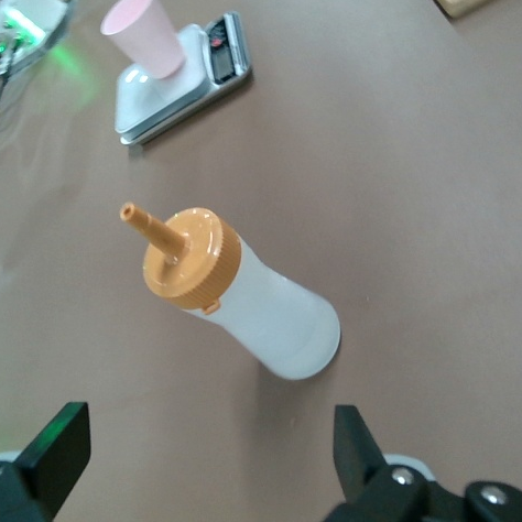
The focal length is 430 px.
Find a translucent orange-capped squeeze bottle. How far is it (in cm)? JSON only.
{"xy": [200, 268], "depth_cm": 20.9}
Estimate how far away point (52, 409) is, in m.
0.46
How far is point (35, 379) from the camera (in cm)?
49.2
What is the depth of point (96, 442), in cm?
40.7
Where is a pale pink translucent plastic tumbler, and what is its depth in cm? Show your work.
Position in the image: (137, 23)
Opposite edges: (129, 55), (165, 14)
Size in pixels = √((165 − 129)² + (55 − 14)²) = 55 px
Physical size ≈ 6.5 cm
Distance from the camera = focal length × physical size / size in pixels = 430 × 6.5 / 55 = 50.8 cm
